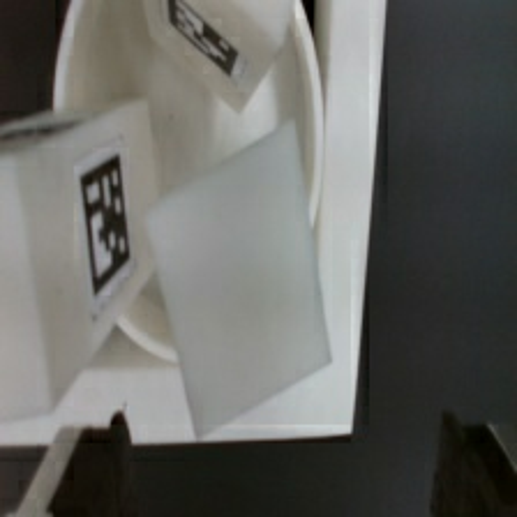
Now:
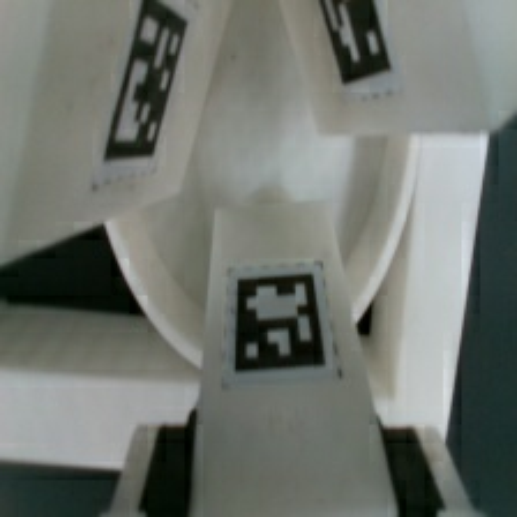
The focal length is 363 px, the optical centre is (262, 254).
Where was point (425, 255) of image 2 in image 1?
[331, 256]
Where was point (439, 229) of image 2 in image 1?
[341, 236]
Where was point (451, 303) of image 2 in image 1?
[352, 293]
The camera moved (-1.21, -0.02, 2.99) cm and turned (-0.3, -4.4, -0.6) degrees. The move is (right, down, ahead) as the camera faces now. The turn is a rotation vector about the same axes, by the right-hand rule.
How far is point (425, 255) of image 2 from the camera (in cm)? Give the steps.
Same point in image 1: (331, 256)
Lens distortion: small
Corrected for the turn = (331, 256) rotated by (0.3, 4.4, 0.6) degrees = (360, 255)
Disparity in x = 360 − 425 = -65 px
Pixels from centre = 360 − 262 = 98 px
Depth = (focal length × move right − pixels from centre × move ahead) ÷ disparity = (363 × (-1.21) − 98 × 2.99) ÷ (-65) = (-439.23 − 293.02) ÷ (-65) = -732.25 ÷ (-65) = 11.3 cm
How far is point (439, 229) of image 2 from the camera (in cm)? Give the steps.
Same point in image 1: (341, 236)
Lens distortion: small, but non-square pixels can throw off triangulation
Depth ≈ 11.5 cm
